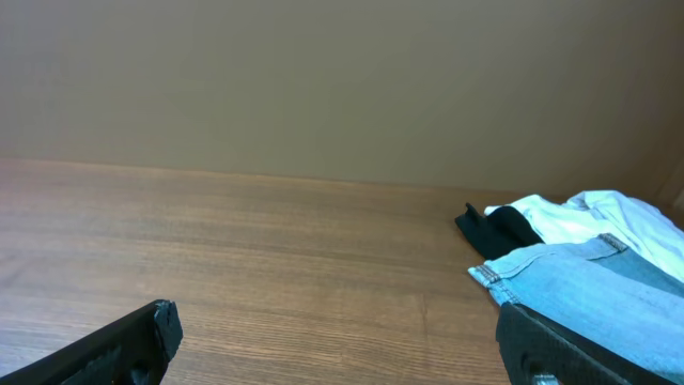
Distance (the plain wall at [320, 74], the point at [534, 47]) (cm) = 32.7
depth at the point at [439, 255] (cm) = 45.2
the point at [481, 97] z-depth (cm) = 55.3
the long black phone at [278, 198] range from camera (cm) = can't see any long black phone
